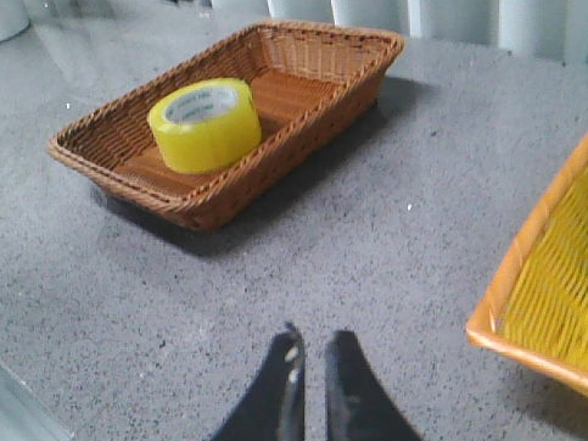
[request] Guess how far the point at (x=463, y=381) is from the lens.
[1] 15.0 inches [2] 22.5 inches [3] 33.5 inches [4] 50.1 inches
[reply] 1
[request] Tell me how far into the scene the point at (x=28, y=246) sits, measured from the camera.
[1] 16.3 inches [2] 11.2 inches [3] 34.6 inches [4] 23.8 inches
[reply] 4
[request] what is distance of the point at (x=520, y=156) to the camera
[1] 45.2 inches [2] 22.0 inches
[reply] 2
